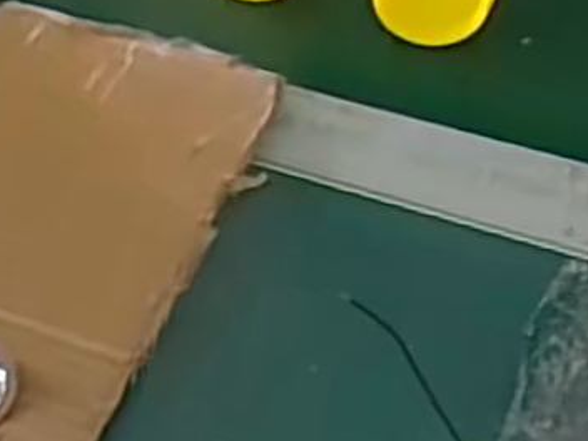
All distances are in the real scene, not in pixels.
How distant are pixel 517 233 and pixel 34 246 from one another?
0.610 ft

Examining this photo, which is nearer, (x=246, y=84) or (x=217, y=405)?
(x=217, y=405)

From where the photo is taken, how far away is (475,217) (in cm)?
45.8

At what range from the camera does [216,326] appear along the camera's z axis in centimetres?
44.1

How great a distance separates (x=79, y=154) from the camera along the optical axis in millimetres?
484

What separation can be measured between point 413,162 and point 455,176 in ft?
0.058

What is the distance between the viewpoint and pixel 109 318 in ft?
1.437

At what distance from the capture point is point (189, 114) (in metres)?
0.484

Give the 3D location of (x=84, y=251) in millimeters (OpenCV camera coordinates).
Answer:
(-80, 12, 457)

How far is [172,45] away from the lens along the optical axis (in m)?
0.511

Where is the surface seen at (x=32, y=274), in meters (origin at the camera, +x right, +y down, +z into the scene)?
(-0.099, 0.021, 0.455)

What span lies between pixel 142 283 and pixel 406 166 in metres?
0.114

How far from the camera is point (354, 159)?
0.473m

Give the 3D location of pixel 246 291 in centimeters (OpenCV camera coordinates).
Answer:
(-1.8, 2.7, 44.8)

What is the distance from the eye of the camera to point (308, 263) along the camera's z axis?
452mm

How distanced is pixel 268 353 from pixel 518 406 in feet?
0.301

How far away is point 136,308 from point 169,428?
0.047 m

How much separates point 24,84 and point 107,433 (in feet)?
0.542

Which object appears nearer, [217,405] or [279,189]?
[217,405]

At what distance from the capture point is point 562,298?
432 millimetres
